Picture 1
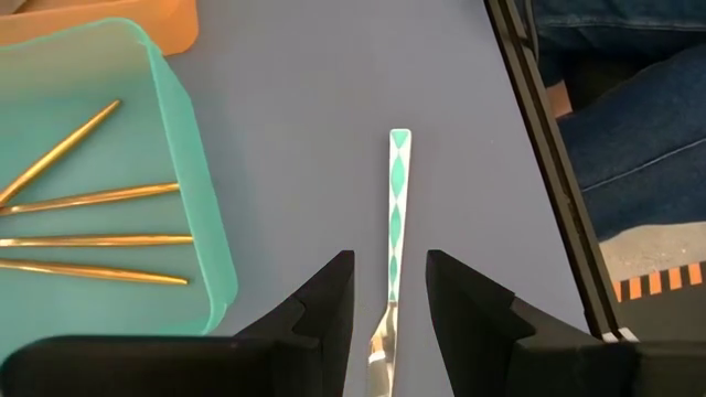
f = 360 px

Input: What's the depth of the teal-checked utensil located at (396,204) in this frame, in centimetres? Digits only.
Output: 24.0
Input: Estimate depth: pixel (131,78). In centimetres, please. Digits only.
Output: 24.5
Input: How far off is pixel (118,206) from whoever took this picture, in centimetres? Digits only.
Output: 24.1
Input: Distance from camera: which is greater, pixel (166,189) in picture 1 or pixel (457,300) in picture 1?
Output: pixel (166,189) in picture 1
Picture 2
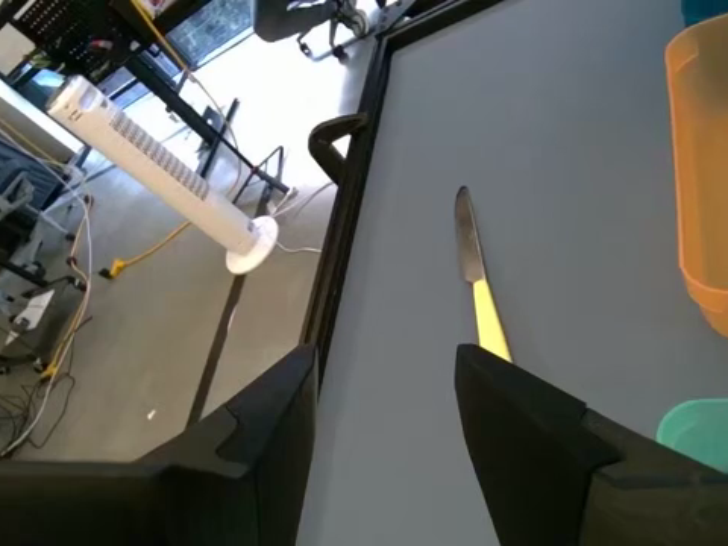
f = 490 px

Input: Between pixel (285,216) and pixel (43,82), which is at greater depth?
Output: pixel (43,82)
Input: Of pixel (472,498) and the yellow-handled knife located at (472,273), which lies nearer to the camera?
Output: pixel (472,498)
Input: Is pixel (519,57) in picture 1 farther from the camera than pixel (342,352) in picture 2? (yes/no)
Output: no
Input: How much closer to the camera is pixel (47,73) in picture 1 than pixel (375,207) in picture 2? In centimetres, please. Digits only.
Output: 26.0
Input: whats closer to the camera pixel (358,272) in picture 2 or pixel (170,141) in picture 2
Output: pixel (358,272) in picture 2
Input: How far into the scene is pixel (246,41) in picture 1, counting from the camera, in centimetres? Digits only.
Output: 26.1
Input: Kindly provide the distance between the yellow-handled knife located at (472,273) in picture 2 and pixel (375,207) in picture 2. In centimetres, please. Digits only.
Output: 14.5
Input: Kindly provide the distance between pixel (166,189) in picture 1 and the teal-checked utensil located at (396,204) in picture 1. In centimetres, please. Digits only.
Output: 15.6
